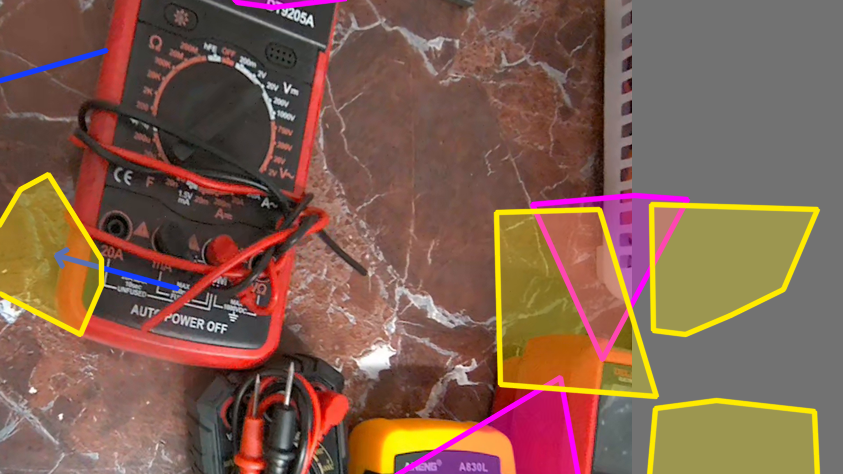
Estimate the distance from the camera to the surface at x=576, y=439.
Around 23.4 centimetres.
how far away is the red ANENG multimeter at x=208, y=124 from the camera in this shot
It's roughly 17.2 centimetres from the lens.
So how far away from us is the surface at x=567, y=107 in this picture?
Roughly 31.7 centimetres.
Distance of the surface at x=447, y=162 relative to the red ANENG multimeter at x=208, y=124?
I get 14.4 centimetres.
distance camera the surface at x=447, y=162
That's 27.4 centimetres.
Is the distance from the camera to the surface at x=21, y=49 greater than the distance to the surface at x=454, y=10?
Nope.
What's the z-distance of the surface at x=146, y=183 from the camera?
Roughly 16.1 centimetres.
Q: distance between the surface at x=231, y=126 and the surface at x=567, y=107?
Close to 21.3 centimetres.
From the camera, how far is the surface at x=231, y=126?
Roughly 17.9 centimetres from the viewpoint.
